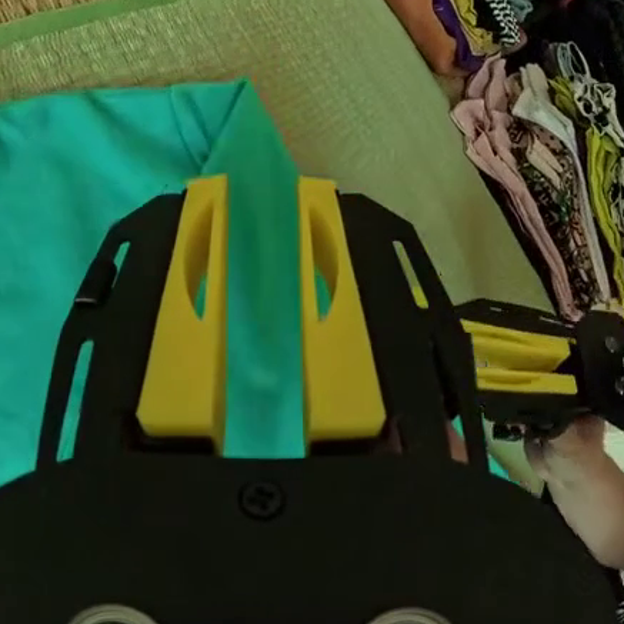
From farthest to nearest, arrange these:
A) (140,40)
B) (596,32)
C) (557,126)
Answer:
1. (596,32)
2. (557,126)
3. (140,40)

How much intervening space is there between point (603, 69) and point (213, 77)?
101.3 cm

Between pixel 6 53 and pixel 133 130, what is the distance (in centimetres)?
8.8

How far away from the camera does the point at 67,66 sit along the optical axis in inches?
6.75

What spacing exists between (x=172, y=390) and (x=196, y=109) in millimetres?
203

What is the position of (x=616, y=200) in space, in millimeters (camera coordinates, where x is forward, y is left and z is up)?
(576, -532, 151)

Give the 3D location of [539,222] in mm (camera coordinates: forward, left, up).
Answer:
(628, -393, 131)

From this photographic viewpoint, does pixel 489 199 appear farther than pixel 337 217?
Yes

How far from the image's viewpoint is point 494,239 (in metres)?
0.58

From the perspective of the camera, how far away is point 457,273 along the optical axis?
46.0cm

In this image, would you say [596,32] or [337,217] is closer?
[337,217]

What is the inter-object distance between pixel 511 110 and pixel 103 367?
0.76 meters

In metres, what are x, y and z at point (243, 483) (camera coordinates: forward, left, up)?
(0.058, 0.009, -0.026)

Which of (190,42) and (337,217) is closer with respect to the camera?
(337,217)

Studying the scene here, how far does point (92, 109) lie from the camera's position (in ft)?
0.57

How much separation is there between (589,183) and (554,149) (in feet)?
0.27

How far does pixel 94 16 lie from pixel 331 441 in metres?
0.27

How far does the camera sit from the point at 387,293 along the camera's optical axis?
3.57 inches

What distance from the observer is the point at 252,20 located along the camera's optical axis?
0.28 m

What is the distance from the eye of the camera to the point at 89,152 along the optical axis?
173 millimetres

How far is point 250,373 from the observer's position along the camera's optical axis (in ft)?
0.77

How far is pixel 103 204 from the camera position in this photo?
180mm

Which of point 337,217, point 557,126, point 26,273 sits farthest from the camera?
point 557,126
